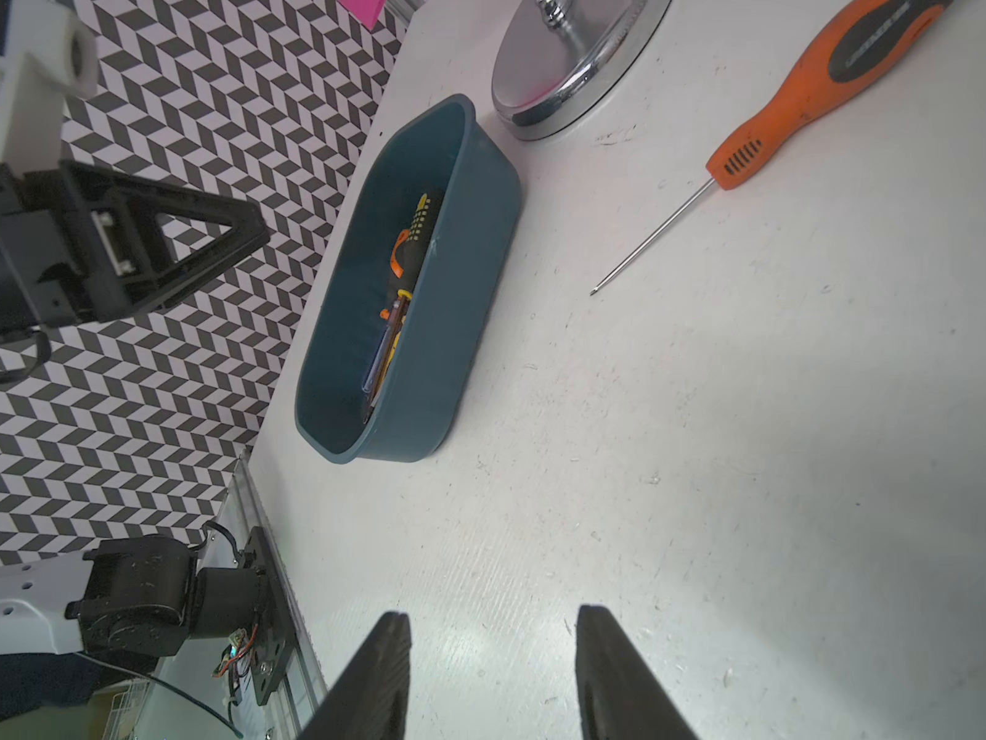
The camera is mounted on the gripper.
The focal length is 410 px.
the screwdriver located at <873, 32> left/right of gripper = Right
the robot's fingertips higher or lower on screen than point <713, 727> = Higher
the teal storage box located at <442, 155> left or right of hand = Left
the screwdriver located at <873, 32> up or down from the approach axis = Up
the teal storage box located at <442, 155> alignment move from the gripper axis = Left: 2.0 centimeters, up: 9.4 centimeters
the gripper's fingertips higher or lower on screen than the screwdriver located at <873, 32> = Lower
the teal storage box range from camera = 33.0 centimeters
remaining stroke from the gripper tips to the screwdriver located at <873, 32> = 11.5 centimeters
